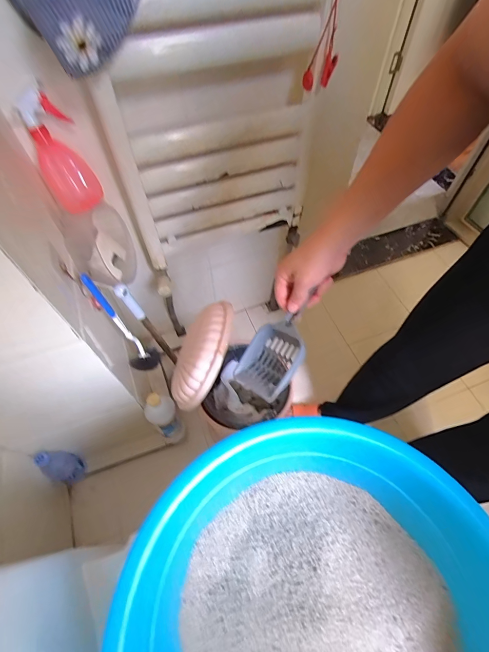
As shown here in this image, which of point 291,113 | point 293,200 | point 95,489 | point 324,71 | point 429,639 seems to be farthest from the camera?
point 95,489

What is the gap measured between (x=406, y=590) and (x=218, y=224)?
0.805 metres

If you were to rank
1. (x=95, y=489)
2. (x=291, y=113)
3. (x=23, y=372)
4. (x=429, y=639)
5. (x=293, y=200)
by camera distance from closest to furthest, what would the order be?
1. (x=429, y=639)
2. (x=23, y=372)
3. (x=291, y=113)
4. (x=293, y=200)
5. (x=95, y=489)

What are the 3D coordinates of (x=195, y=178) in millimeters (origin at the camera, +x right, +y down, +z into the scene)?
(-107, -321, 726)

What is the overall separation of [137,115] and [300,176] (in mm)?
393

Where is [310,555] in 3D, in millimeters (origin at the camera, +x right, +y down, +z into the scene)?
(93, 322, 428)

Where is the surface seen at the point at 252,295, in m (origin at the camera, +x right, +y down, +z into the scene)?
(0.033, -0.112, 1.244)

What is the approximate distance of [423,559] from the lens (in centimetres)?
43.0

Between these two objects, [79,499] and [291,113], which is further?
[79,499]

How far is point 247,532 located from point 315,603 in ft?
0.416

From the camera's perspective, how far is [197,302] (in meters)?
1.113

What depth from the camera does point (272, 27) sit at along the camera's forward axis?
0.585 metres

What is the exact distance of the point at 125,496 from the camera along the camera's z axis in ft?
3.310

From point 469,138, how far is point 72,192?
2.115 feet

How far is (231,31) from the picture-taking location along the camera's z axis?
1.857ft

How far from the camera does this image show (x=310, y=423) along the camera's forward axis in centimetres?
43.7

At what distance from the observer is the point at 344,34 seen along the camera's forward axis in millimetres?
626

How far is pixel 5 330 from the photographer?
512 mm

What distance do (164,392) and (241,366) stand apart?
0.531m

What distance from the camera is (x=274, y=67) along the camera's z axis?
0.646 m

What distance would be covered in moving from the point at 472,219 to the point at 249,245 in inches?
44.66

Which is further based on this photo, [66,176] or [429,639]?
[66,176]

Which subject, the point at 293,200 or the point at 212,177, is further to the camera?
the point at 293,200
